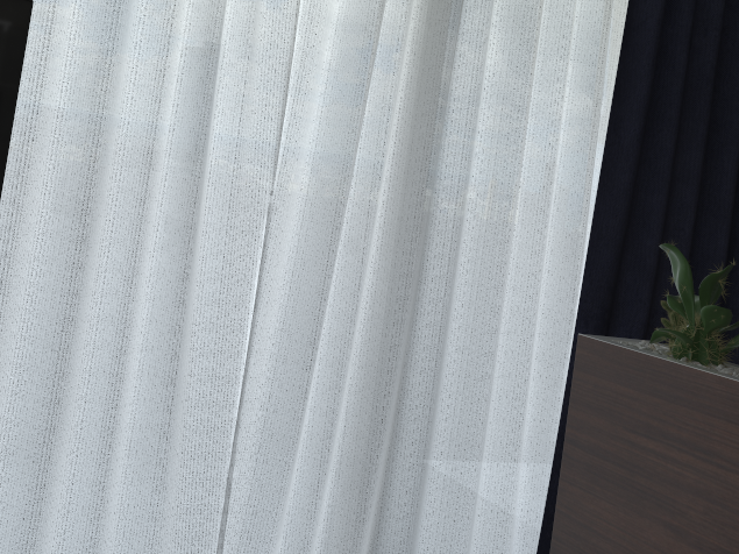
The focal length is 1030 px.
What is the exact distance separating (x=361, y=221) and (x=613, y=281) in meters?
0.76

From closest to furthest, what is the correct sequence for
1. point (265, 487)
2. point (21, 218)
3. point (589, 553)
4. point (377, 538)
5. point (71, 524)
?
point (589, 553) < point (21, 218) < point (71, 524) < point (265, 487) < point (377, 538)

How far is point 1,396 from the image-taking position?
2.25m

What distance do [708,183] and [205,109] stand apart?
60.4 inches

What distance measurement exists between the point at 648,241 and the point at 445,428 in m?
0.76

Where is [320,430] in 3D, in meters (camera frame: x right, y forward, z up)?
(-0.12, 2.59, -0.37)

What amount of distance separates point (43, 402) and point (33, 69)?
721 millimetres

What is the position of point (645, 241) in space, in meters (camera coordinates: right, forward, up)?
(0.76, 2.91, 0.10)

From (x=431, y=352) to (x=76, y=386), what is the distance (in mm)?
899

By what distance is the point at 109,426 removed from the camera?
2329 millimetres

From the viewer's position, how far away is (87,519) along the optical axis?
92.4 inches

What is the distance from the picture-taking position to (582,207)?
2.82 meters

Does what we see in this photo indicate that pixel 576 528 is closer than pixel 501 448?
Yes

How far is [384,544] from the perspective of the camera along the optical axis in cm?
273

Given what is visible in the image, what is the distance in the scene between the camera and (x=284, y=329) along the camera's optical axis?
254 cm

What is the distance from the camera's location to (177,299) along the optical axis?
2.34 meters

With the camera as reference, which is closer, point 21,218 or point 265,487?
point 21,218

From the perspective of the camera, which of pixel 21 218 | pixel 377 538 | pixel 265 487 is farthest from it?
pixel 377 538

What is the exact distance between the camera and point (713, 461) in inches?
66.6

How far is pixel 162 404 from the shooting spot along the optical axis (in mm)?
2365

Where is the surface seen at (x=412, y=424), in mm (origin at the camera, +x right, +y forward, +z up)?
(107, 2713, -368)

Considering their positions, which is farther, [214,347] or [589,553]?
[214,347]

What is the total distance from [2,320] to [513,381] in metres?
1.35
